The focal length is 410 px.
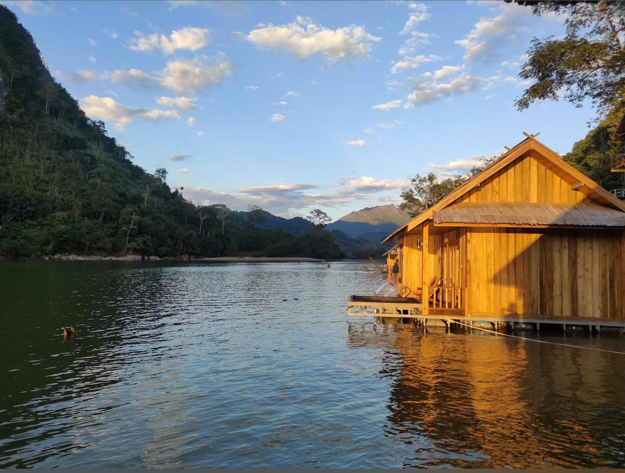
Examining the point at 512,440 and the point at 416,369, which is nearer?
the point at 512,440

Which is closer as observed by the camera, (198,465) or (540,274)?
(198,465)

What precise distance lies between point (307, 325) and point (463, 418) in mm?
13702

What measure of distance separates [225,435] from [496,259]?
13.8 metres

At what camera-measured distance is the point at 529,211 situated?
55.7ft

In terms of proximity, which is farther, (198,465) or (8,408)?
(8,408)

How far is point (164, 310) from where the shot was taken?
89.1 ft

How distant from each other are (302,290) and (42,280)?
26.9 meters

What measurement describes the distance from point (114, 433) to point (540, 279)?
649 inches

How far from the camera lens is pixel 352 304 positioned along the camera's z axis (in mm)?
19562

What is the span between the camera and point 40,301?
28.6 meters

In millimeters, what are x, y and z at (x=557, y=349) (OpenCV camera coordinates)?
(9146, 4221, 15320)

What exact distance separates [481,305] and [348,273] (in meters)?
60.6

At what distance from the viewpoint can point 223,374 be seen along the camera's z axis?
12.6m

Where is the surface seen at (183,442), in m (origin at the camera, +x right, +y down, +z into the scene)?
(-2.46, 3.93, 7.83)

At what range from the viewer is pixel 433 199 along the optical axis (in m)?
73.6

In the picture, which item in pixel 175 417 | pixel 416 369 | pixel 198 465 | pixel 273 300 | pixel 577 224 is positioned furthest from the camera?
pixel 273 300

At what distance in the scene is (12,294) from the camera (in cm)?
3123

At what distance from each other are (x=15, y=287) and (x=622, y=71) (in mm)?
43786

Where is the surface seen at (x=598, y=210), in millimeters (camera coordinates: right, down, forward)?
(11761, -1056, 16844)

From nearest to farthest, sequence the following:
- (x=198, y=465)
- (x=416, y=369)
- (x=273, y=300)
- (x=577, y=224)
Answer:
(x=198, y=465) < (x=416, y=369) < (x=577, y=224) < (x=273, y=300)

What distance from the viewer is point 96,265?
7812 centimetres

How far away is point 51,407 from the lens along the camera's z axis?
9812 millimetres
